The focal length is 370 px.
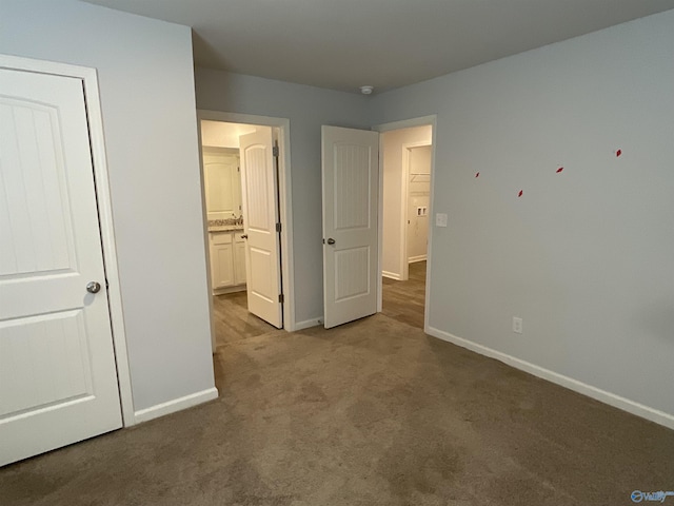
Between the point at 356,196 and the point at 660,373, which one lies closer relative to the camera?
the point at 660,373

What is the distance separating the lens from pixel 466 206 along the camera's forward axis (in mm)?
3111

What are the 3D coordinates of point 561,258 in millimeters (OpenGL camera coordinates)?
(1570, -40, -2553)

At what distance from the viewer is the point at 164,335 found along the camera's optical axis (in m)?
2.28

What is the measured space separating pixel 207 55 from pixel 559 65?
2421 mm

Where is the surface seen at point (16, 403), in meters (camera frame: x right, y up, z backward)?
(-1.67, -0.78, -1.90)

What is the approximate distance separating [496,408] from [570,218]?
1.36m

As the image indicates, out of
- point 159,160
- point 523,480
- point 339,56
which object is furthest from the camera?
point 339,56

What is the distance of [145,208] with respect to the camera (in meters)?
2.12

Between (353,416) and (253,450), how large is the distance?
25.0 inches

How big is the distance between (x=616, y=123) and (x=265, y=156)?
2716 millimetres

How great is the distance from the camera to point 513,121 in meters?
2.72

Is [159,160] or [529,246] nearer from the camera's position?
[159,160]

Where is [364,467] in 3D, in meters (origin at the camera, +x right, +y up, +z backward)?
(0.14, -1.10, -1.87)

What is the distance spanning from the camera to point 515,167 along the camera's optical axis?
2.74 m

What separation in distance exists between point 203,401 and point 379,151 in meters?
2.87

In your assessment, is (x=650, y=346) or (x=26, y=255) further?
(x=650, y=346)

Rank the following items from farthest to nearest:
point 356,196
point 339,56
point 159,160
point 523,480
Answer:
point 356,196 → point 339,56 → point 159,160 → point 523,480

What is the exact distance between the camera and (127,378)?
2186 millimetres

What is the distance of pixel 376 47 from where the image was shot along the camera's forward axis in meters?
2.49

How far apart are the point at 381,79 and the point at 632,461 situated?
316 centimetres

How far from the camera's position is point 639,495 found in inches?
66.1

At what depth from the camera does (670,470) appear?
182cm
